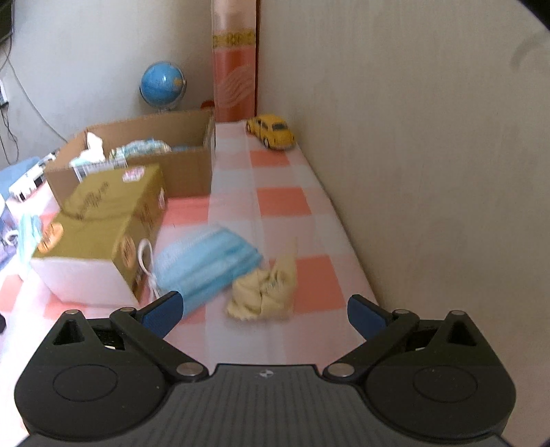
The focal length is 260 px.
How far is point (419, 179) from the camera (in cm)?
14.8
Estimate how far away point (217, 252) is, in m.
0.197
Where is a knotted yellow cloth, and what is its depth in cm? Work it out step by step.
Location: (262, 294)
Edge pixels: (232, 289), (296, 285)
Span in the image = √((296 − 232)² + (289 − 285)²) = 64 px
True span ≈ 4.5 cm
Distance = focal length × true span ÷ span in the image = 260 × 4.5 ÷ 64 = 18.3 cm
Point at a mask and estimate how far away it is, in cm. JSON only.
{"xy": [203, 263], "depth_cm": 18.8}
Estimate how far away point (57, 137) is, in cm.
102.6
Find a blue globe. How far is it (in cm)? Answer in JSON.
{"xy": [163, 87], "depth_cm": 87.7}
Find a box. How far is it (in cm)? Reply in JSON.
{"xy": [85, 257], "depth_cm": 14.6}
